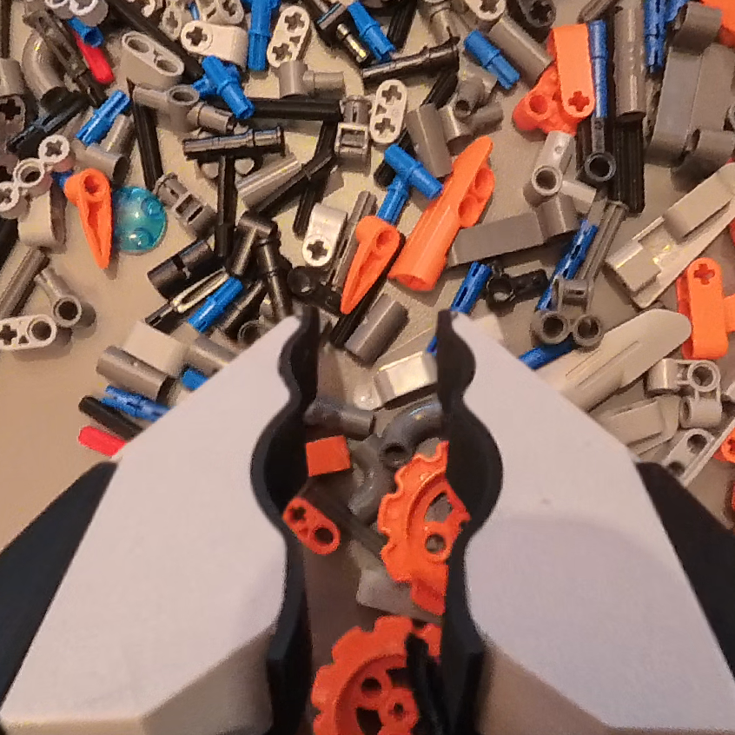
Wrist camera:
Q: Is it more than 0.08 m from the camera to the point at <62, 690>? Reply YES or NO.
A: NO.
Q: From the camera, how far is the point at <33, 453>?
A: 0.173 m or so.
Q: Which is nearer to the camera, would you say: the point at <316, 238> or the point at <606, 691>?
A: The point at <606, 691> is closer to the camera.
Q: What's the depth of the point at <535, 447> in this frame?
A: Depth: 0.096 m.
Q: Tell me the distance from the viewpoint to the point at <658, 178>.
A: About 0.171 m from the camera.
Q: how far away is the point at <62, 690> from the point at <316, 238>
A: Roughly 0.118 m in a straight line.
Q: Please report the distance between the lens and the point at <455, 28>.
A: Around 0.171 m.
